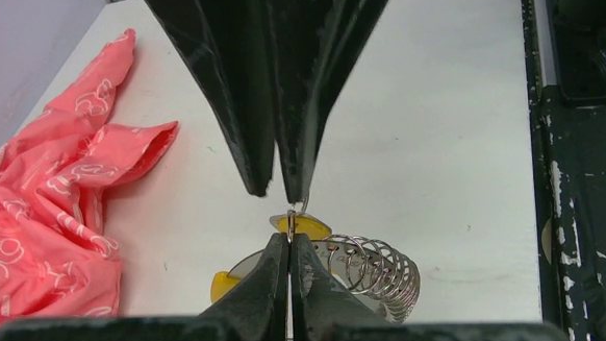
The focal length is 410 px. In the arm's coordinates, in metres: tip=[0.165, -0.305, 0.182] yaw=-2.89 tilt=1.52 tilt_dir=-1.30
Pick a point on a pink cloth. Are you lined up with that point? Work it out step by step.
Pink cloth: at (36, 257)
Going straight down, the gripper lands at: (290, 241)
Gap right in the picture ≈ -0.297 m
Gap up in the picture ≈ 0.100 m, after correcting for the viewing angle (in raw pixels, the point is below the landing spot)
Picture right, in the arm's axes = (cos(yaw), sin(yaw)) = (cos(-2.89), sin(-2.89)) = (-0.969, -0.249)
Picture up, in the arm's axes = (-sin(yaw), cos(yaw)) = (0.249, -0.969)
Move = gap right × picture right + gap up × picture up = -0.297 × (-0.969, -0.249) + 0.100 × (0.249, -0.969) = (0.313, -0.023) m
Target = tip + move = (0.165, -0.305) + (0.313, -0.023) = (0.478, -0.328) m
Length of the move = √(0.313² + (-0.023)²) = 0.314 m
Lined up (within 0.02 m)? 0.314 ≥ 0.02, so no
